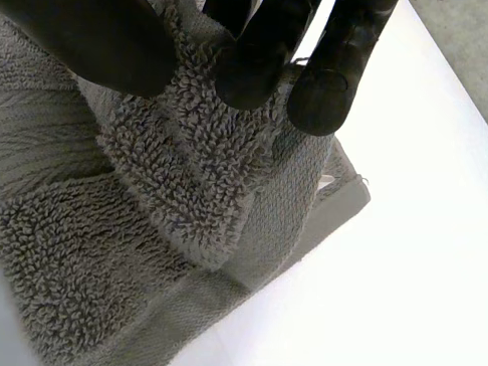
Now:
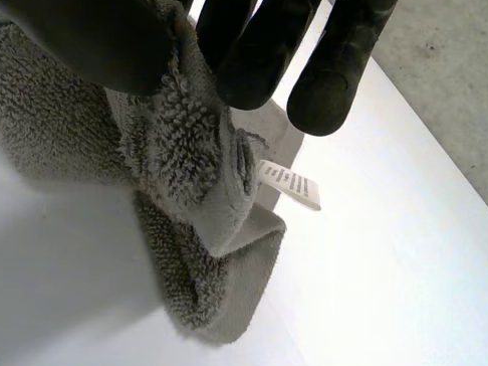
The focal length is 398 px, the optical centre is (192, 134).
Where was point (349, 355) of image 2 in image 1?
[278, 303]
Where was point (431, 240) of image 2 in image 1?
[425, 182]
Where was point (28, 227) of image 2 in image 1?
out of view
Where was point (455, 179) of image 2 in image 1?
[472, 121]
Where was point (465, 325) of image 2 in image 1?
[449, 280]
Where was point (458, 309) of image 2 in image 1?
[444, 262]
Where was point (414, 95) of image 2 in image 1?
[437, 22]
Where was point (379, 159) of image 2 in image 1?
[375, 84]
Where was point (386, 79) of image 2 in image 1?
[405, 3]
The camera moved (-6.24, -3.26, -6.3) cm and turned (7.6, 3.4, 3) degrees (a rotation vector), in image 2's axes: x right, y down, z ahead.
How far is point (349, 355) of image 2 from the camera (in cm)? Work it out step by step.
Match in image 1: (278, 303)
Lens distortion: small
With the camera's turn undone = (278, 303) rotated by (-7.6, -3.4, -3) degrees = (269, 362)
Parallax in x = 269 - 349 = -80 px
Pixels from centre = 269 - 192 = 77 px
Depth = (focal length × move right - pixels from centre × move ahead) / parallax = (398 × (-6.24) - 77 × (-6.3)) / (-80) = (-2483.52 - (-485.1)) / (-80) = -1998.42 / (-80) = 25.0 cm
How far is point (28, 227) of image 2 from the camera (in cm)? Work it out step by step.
Match in image 1: out of view, so can't triangulate
Estimated depth ≈ 16.9 cm
